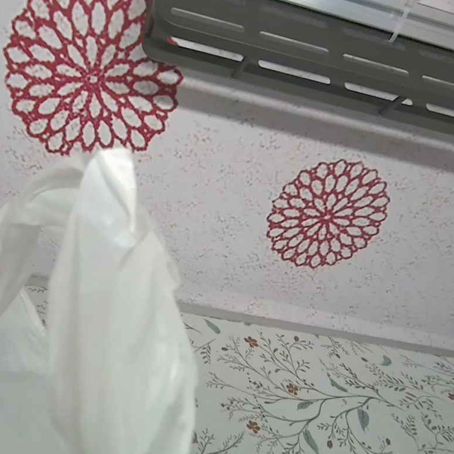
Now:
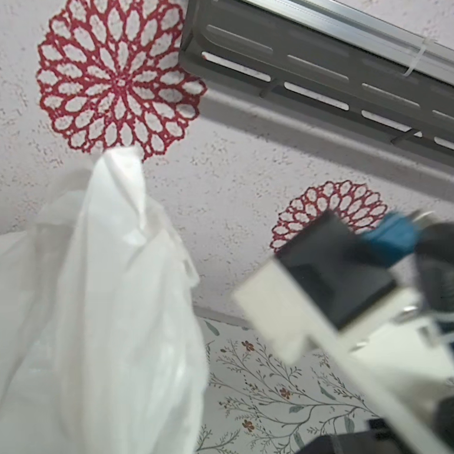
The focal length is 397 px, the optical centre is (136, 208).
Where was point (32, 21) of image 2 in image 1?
out of view
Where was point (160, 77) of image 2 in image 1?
[133, 69]
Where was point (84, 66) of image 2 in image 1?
[53, 66]
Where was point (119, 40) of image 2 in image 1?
[86, 35]
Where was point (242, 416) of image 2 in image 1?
[247, 417]
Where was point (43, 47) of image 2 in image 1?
[9, 50]
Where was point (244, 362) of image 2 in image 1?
[247, 359]
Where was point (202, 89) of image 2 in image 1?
[178, 78]
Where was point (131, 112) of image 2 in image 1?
[107, 108]
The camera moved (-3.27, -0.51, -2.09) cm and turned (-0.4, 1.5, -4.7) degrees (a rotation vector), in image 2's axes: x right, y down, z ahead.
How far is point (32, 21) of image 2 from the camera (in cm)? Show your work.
In image 1: out of view, so can't triangulate
Depth ≈ 45.4 cm
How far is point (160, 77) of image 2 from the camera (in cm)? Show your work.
In image 1: (133, 69)
Lens distortion: small, but non-square pixels can throw off triangulation
Depth ≈ 48.5 cm
